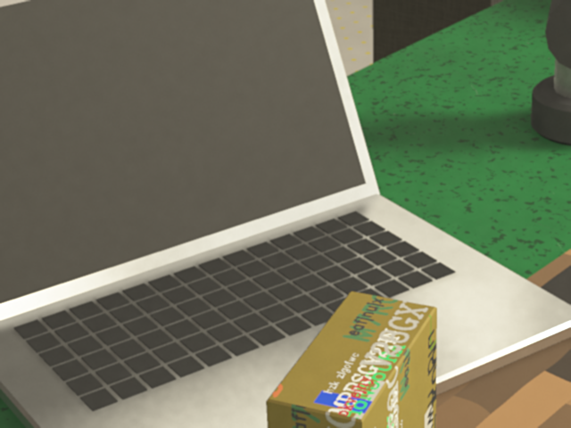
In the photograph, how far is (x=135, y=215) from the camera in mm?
914

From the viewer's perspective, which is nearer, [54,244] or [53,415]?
[53,415]

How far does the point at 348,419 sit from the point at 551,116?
0.659 meters

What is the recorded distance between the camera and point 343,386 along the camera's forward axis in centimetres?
50.0

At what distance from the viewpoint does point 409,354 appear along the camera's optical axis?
1.711ft

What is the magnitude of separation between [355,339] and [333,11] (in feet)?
10.113

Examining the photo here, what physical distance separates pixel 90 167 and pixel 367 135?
0.306m

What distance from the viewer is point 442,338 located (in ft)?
2.710

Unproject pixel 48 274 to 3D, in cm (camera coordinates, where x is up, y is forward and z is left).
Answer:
(-3.9, 88.2, 15.2)

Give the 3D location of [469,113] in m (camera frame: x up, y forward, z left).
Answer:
(0.085, 1.168, -0.157)

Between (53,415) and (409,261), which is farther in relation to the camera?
(409,261)

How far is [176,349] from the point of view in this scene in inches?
32.49

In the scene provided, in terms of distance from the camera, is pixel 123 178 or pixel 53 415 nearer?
pixel 53 415

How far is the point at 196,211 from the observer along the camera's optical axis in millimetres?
936

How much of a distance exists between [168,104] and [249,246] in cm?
11.1

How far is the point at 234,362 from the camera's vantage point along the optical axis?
0.811 metres

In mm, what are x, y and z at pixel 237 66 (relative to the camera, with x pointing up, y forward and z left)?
(103, 959, 33)

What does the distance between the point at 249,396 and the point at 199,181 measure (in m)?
0.206

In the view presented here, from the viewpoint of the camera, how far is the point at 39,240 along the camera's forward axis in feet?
2.891

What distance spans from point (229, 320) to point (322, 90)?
0.706 ft

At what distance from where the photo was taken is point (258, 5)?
0.970 meters
